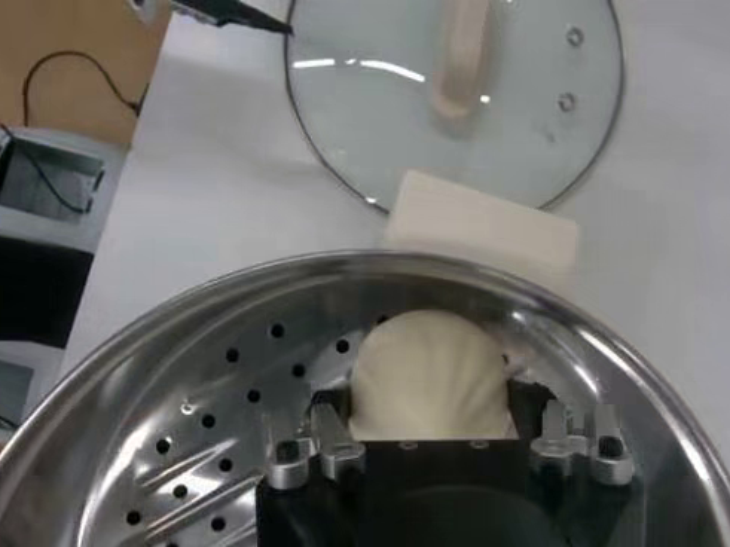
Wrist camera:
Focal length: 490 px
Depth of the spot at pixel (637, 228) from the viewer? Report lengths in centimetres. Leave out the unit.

38.9

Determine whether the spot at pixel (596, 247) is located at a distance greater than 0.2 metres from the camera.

Yes.

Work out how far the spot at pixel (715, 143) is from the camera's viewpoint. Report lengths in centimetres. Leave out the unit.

39.1

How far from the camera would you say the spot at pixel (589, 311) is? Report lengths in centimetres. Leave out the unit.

38.7

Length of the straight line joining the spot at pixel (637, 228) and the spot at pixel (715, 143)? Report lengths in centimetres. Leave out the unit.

10.3

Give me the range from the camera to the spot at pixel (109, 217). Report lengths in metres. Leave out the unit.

0.410

